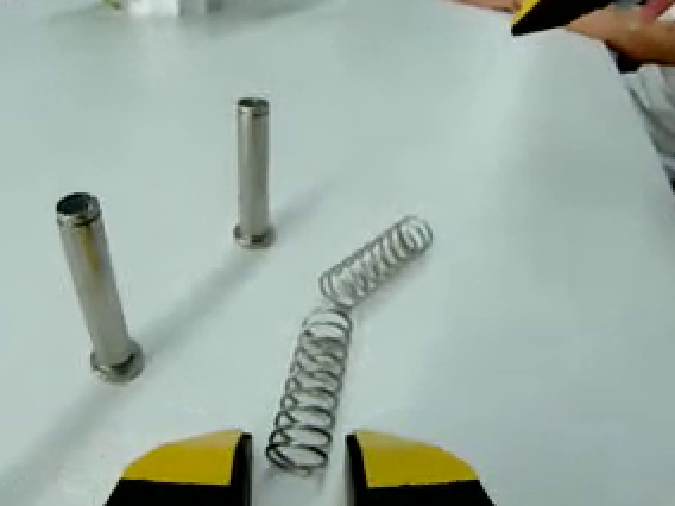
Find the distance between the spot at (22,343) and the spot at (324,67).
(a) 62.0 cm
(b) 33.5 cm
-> (b) 33.5 cm
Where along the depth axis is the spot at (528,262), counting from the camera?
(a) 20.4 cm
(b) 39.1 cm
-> (a) 20.4 cm
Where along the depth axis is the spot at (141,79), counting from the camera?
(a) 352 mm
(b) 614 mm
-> (a) 352 mm
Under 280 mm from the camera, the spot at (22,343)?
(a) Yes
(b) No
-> (a) Yes
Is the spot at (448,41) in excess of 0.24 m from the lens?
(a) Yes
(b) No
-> (a) Yes
